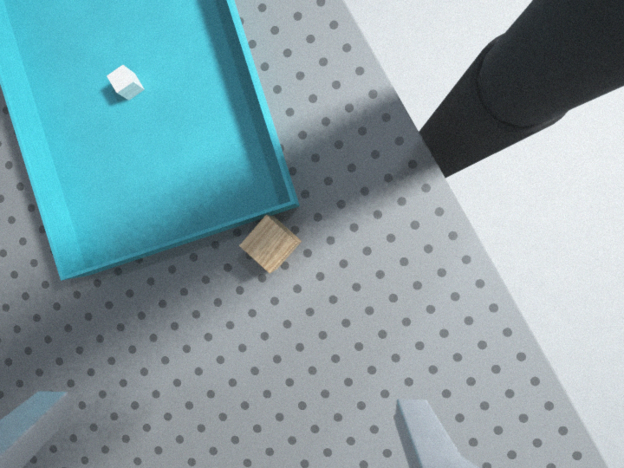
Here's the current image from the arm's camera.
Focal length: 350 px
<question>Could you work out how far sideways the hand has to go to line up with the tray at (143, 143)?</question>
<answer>Measured left/right from the fingertips, the tray sits 0.141 m to the left.</answer>
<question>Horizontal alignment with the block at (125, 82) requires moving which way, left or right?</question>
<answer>Measured against the claw, the block at (125, 82) lies left.</answer>
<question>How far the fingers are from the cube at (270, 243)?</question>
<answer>Right now, the cube at (270, 243) is 0.199 m from the gripper tips.</answer>
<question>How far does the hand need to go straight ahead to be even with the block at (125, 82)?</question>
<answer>Ignoring sideways offset, the block at (125, 82) is ahead of the fingertips along the tool axis by 0.254 m.</answer>
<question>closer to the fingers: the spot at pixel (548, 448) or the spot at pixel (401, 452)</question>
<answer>Comparing the spot at pixel (548, 448) with the spot at pixel (401, 452), the fingertips are nearer to the spot at pixel (401, 452).</answer>
